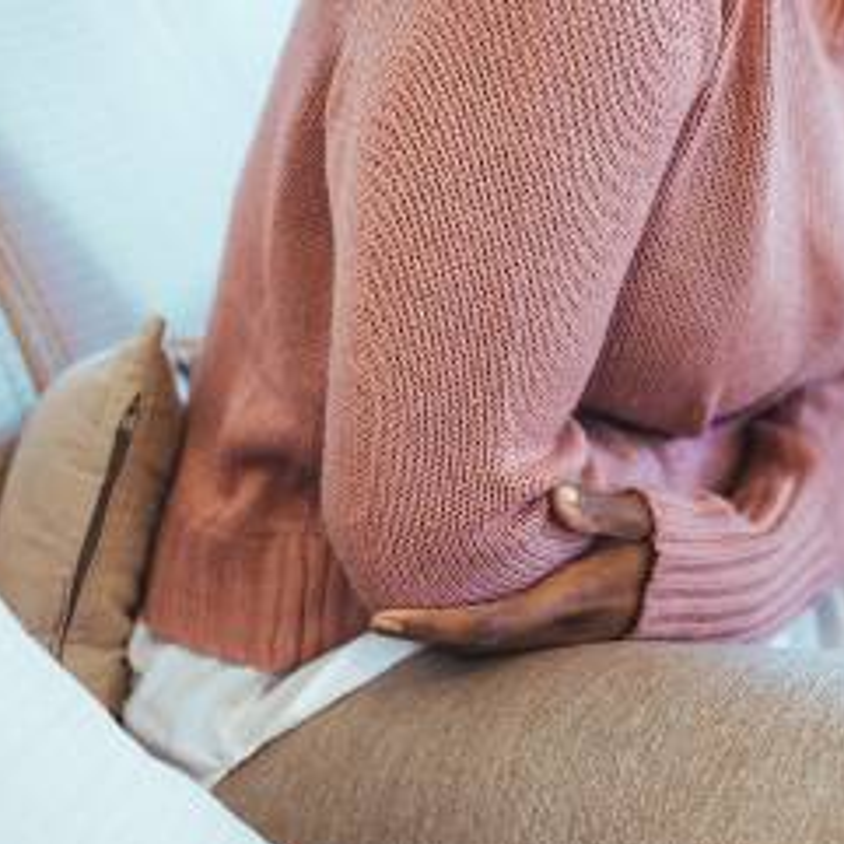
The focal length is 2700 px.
As far as I can tell, the beige throw pillow at pixel 89,509 is 1.7m from the camera.
